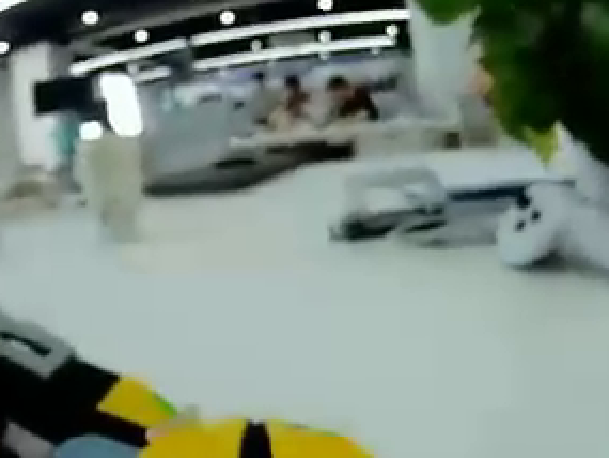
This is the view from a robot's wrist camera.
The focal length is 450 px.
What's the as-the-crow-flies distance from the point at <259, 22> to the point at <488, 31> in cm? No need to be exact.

570cm

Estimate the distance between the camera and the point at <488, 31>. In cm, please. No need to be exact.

31cm

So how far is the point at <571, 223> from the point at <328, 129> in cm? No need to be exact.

316cm

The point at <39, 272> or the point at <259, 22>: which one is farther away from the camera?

the point at <259, 22>

